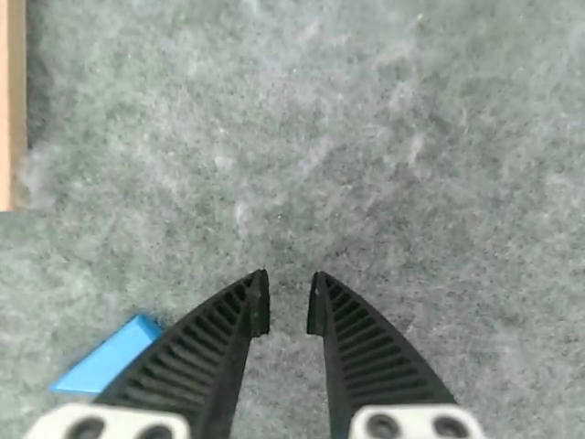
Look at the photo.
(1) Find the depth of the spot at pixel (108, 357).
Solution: 12.6 centimeters
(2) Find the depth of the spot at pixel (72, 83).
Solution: 12.5 centimeters
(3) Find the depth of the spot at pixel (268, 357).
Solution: 13.7 centimeters
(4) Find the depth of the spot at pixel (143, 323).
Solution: 12.8 centimeters
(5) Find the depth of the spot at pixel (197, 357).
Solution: 9.3 centimeters
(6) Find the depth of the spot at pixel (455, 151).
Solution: 13.5 centimeters
